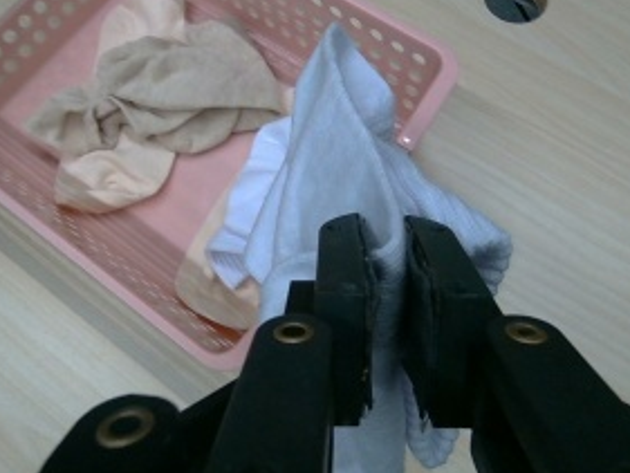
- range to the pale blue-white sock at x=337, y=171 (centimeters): 14.2
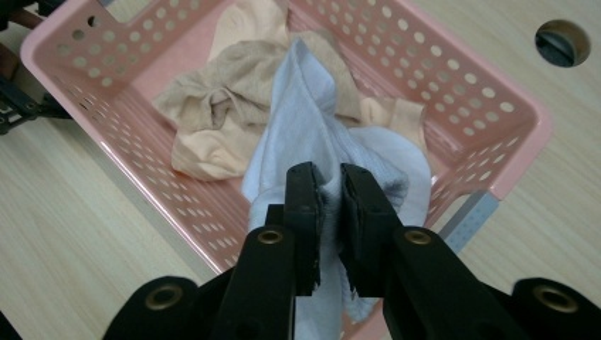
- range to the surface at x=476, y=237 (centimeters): 25.4
